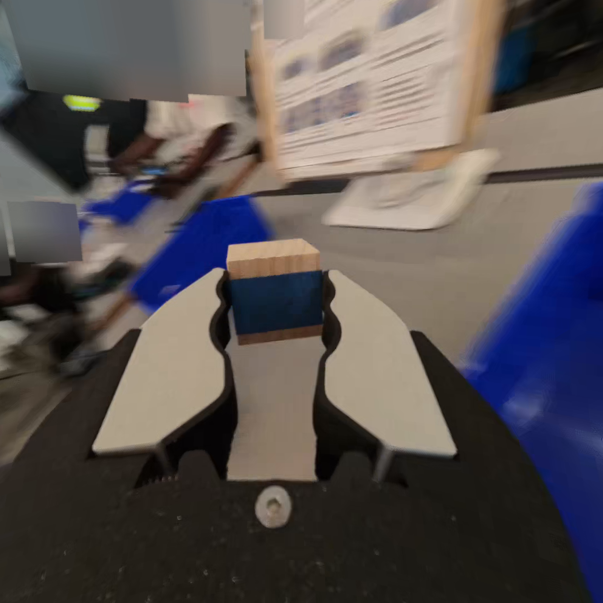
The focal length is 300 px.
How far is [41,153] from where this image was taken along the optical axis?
2.965 metres

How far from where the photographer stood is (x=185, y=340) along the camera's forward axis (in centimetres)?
8.5

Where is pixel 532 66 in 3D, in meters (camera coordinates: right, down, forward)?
(1.199, -1.237, 1.683)

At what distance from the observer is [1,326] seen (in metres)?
3.893

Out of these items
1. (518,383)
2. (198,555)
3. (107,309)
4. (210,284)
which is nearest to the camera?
(198,555)

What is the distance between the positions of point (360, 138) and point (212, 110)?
1.208 metres

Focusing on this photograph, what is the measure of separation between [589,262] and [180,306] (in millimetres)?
329

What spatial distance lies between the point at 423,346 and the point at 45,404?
3426 mm

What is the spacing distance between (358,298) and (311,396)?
287 mm

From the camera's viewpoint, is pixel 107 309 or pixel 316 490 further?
pixel 107 309

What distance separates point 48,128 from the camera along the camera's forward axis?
9.683 ft

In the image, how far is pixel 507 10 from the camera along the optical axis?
1.693 metres

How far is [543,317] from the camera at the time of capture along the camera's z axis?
0.806 feet

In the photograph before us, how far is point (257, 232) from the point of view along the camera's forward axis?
0.637 m

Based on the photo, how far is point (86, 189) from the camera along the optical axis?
3304 millimetres

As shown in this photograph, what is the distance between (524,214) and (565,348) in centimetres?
18.0

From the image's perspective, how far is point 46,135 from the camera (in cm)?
296.0

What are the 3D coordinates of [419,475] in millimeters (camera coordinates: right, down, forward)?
(22, 33, 60)

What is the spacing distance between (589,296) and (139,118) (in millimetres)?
4374

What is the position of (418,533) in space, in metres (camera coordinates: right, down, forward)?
(0.017, 0.035, 0.049)

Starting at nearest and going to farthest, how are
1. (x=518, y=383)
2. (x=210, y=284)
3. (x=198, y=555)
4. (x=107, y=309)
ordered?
(x=198, y=555) < (x=210, y=284) < (x=518, y=383) < (x=107, y=309)

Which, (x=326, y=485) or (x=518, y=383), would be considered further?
(x=518, y=383)
